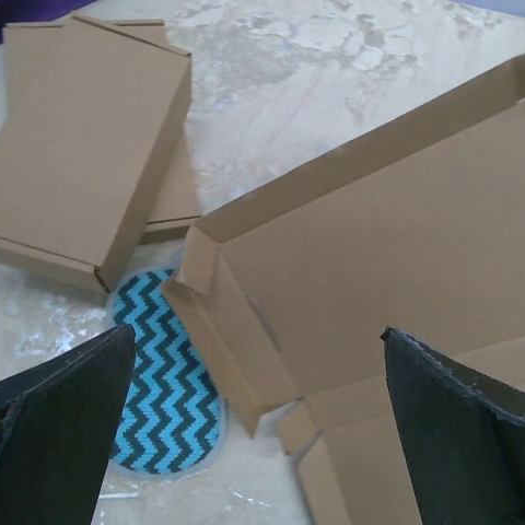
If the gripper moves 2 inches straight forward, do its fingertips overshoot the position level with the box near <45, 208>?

no

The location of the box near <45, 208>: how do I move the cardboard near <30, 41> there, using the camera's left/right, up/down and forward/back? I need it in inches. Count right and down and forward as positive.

[+2.5, +5.9, -3.6]

